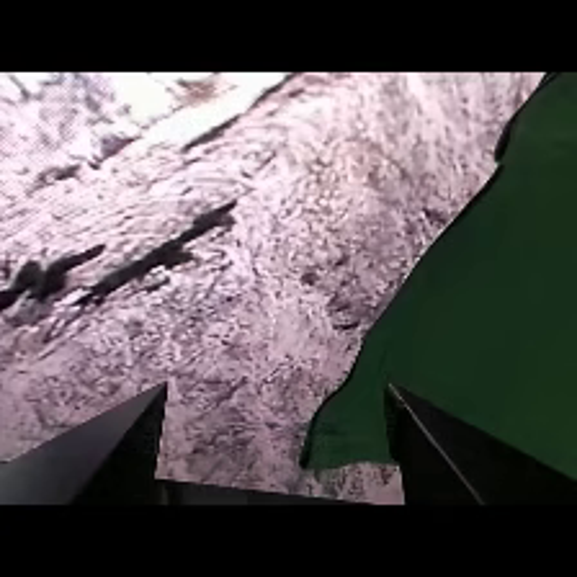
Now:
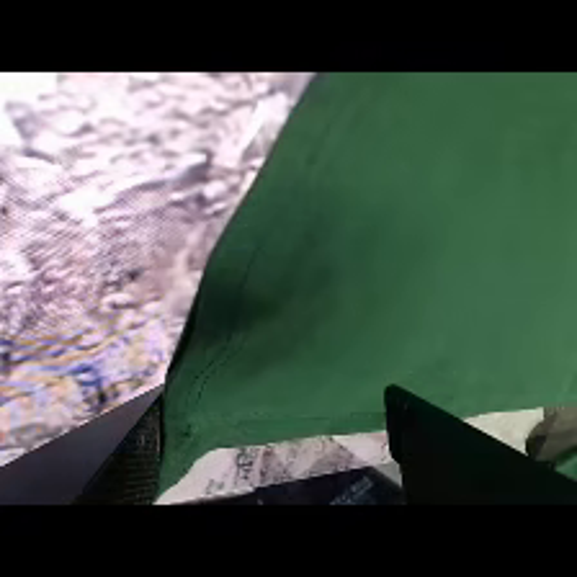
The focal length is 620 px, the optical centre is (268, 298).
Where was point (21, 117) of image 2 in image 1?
[256, 252]
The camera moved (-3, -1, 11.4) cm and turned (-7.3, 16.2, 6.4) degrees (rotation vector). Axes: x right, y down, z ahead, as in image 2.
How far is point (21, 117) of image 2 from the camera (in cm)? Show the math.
Match in image 1: (256, 252)
Lens distortion: small
Corrected for the turn = (256, 252) rotated by (7.3, -16.2, -6.4) degrees = (63, 179)
Parallax in y = 179 - 117 = 62 px
Pixels from centre = 179 - 298 = -119 px
Depth = (focal length · move down - pixels from centre · move ahead) / parallax = (620 · (-1) - (-119) · 11.4) / 62 = (-620 - (-1356.6)) / 62 = 736.6 / 62 = 11.9 cm
